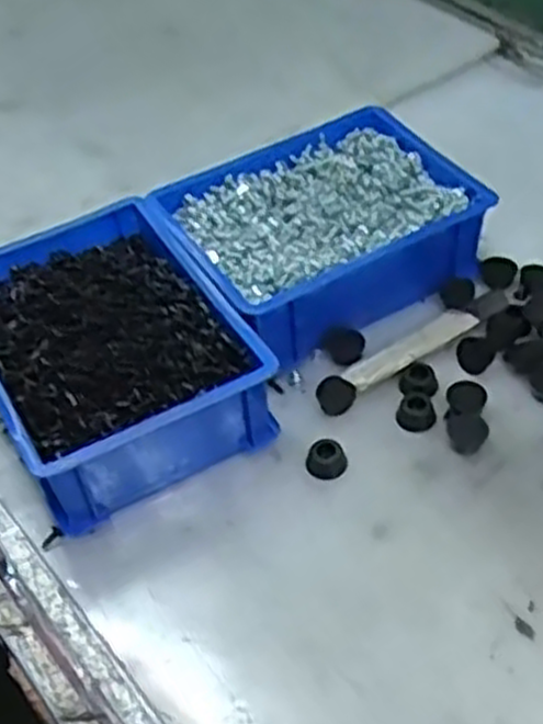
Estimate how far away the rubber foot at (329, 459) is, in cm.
53.0
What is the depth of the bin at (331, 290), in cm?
61.7
